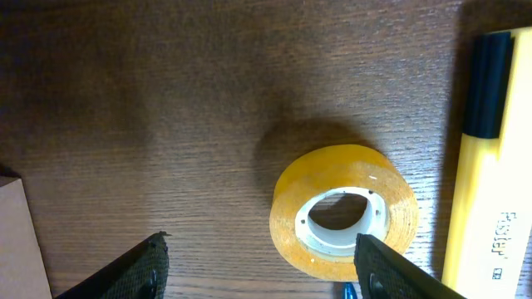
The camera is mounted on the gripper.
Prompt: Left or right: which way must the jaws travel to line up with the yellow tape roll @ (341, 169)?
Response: Right.

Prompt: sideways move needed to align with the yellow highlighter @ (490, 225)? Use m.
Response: 0.086 metres right.

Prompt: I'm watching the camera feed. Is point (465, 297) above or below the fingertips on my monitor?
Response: Below.

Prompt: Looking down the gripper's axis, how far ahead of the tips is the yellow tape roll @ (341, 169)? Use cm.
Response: Roughly 1.3 centimetres.

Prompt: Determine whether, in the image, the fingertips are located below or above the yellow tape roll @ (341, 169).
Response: Below.

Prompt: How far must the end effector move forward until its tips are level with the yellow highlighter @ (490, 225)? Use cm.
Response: Roughly 0.9 centimetres.

